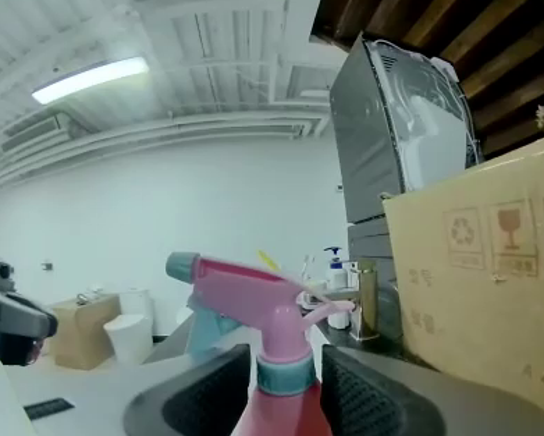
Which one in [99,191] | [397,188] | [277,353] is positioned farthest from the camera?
[99,191]

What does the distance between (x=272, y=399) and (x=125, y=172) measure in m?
3.180

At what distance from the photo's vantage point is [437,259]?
0.230 m

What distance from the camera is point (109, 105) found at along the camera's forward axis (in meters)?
2.068

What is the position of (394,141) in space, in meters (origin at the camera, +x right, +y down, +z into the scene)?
(0.446, -0.293, 0.693)

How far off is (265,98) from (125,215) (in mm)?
2251

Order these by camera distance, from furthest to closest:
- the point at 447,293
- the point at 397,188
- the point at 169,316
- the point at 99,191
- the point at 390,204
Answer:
1. the point at 99,191
2. the point at 169,316
3. the point at 397,188
4. the point at 390,204
5. the point at 447,293

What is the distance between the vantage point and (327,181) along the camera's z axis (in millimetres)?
2653

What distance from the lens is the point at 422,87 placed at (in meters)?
0.733

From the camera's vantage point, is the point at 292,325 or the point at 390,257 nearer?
the point at 292,325

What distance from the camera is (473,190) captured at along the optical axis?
16.6 cm

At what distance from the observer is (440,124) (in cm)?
65.9

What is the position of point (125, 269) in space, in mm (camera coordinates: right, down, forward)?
(-1817, 597, 2291)

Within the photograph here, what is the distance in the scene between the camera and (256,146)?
8.746ft

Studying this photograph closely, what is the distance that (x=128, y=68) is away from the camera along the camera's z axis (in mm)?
1354

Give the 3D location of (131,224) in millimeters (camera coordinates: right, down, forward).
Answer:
(-1760, 57, 2398)

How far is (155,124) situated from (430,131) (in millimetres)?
2570

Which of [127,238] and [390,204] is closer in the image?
[390,204]

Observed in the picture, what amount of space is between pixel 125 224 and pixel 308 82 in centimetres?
269.4

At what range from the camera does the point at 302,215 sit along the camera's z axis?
2.550 metres

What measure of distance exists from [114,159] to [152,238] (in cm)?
127.3

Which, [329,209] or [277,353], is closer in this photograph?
[277,353]

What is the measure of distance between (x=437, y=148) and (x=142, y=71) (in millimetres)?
2058
